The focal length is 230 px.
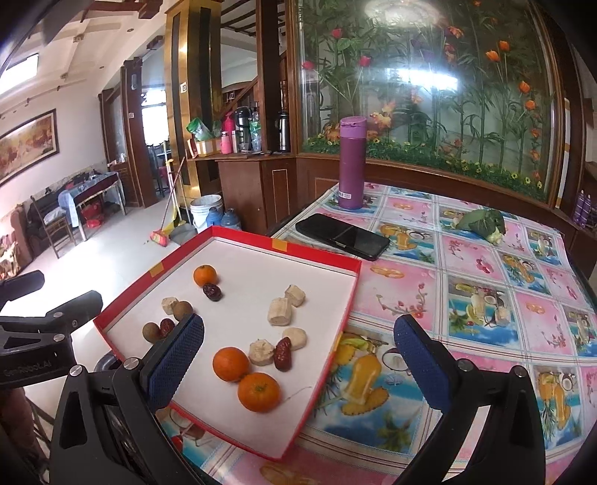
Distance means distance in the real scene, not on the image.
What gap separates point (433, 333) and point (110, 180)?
3.85 metres

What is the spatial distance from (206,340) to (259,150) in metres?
1.57

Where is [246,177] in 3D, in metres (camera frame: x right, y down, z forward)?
(-0.353, -0.502, 1.521)

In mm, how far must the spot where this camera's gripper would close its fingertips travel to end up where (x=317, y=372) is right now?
103

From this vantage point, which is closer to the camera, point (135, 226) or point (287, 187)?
point (287, 187)

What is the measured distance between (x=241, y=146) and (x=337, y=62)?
0.96 m

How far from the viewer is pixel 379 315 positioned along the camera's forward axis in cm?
25.4

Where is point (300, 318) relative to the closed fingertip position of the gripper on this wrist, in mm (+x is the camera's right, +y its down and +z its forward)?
(3, 41, 119)

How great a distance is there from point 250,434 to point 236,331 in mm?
113

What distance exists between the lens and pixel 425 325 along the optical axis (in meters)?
0.23

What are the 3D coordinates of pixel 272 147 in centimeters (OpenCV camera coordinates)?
(-17.4, -73.4, 153.1)

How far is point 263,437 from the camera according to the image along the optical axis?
5.37 inches

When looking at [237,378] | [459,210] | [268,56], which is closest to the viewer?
[237,378]

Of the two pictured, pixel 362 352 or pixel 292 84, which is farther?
pixel 292 84

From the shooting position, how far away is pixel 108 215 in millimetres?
2880

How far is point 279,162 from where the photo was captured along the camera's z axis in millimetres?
1441

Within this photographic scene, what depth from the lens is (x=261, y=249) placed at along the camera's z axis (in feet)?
1.16

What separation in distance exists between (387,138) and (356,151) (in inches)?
37.23

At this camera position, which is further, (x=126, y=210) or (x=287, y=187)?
(x=126, y=210)

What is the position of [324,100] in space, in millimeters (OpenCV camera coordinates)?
(179, -947, 1233)

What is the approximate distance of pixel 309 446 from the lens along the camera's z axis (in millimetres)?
132

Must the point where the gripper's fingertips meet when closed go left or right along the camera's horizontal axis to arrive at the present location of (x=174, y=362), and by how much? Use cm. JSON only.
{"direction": "left", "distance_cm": 4.9}

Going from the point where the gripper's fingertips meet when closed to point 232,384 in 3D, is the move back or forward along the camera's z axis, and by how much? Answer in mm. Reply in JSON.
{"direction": "forward", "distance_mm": 48}

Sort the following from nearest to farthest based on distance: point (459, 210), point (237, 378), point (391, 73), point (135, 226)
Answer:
point (237, 378), point (459, 210), point (391, 73), point (135, 226)

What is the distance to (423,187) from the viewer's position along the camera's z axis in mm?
1118

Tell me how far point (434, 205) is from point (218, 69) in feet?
7.30

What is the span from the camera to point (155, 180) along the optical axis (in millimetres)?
3262
